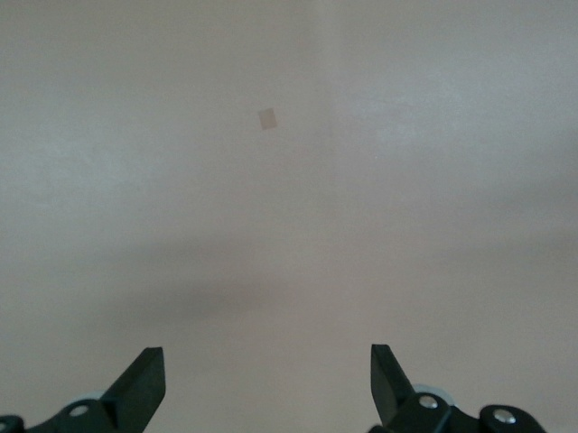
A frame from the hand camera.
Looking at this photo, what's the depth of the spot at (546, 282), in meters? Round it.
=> 0.57 meters.
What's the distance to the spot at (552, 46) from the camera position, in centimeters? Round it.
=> 52 centimeters.
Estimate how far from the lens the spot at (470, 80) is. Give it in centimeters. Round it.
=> 53 centimeters.
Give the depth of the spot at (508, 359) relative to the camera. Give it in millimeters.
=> 585 millimeters.
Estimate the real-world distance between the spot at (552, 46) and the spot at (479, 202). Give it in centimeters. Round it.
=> 25 centimeters.
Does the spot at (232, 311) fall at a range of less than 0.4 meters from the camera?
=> Nope.
